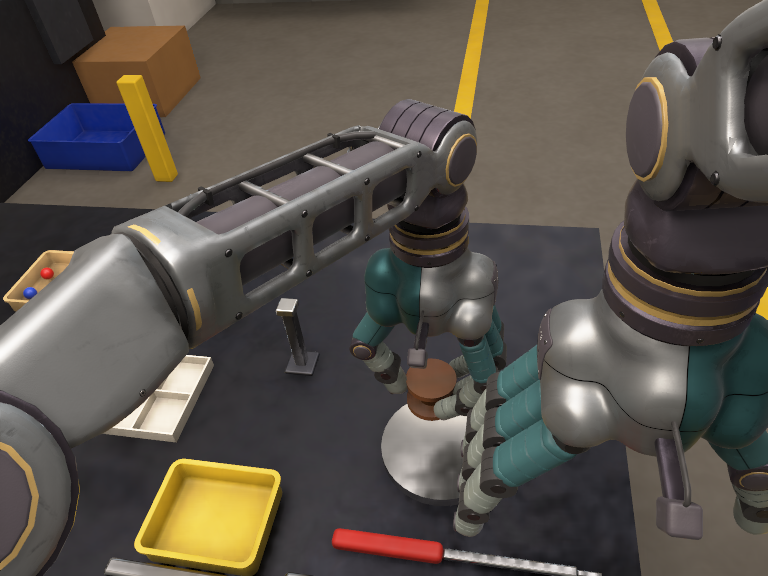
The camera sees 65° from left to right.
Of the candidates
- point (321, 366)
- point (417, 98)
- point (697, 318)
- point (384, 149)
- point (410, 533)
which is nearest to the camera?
point (697, 318)

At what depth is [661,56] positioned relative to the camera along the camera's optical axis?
0.279m

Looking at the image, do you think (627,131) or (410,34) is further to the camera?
(410,34)

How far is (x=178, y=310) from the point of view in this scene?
0.361m

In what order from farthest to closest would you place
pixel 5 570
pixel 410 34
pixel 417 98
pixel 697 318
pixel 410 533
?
1. pixel 410 34
2. pixel 417 98
3. pixel 410 533
4. pixel 697 318
5. pixel 5 570

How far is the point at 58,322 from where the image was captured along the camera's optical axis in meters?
0.313

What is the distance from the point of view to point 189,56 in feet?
12.969

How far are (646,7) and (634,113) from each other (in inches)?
190.93

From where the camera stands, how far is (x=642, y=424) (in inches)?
14.02

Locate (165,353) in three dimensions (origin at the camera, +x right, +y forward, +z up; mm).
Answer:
(-125, 347, -38)

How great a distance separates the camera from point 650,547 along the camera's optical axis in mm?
1617

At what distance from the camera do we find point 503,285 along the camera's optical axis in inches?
46.12

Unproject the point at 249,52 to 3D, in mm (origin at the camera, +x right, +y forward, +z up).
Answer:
(-972, 4377, 1702)

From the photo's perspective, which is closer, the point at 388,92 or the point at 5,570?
the point at 5,570

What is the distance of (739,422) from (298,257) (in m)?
0.304

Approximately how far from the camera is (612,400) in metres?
0.373

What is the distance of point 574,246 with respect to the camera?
1238 millimetres

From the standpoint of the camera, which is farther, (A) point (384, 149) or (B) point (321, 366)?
(B) point (321, 366)

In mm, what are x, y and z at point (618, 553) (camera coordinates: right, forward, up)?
(305, 788, -346)

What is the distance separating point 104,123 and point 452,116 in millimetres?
3614

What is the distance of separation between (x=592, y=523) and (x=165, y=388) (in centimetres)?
71.4

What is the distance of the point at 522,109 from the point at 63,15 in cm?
264.4

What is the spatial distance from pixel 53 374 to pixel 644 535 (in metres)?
1.713
